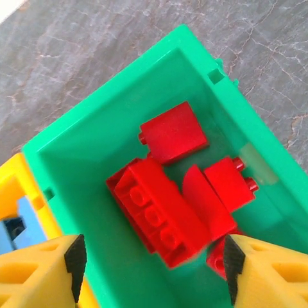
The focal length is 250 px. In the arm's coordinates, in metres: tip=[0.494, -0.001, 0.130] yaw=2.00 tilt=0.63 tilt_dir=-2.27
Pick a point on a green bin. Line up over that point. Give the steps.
Green bin: pixel (70, 170)
Where the gripper would land: (184, 220)
Offset right in the image ≈ -0.074 m
Offset up in the image ≈ 0.031 m
Image right, in the arm's axes = (cos(yaw), sin(yaw)) = (cos(2.00), sin(2.00)) = (-0.416, 0.909)
Image up, in the arm's axes = (-sin(yaw), cos(yaw)) = (-0.909, -0.416)
Move = offset right × image right + offset up × image up = -0.074 × (-0.416, 0.909) + 0.031 × (-0.909, -0.416) = (0.003, -0.080) m
Target = tip + move = (0.494, -0.001) + (0.003, -0.080) = (0.497, -0.081) m
Distance to move = √(0.003² + (-0.080)²) = 0.080 m
Already lined up (within 0.02 m)? 0.080 ≥ 0.02, so no
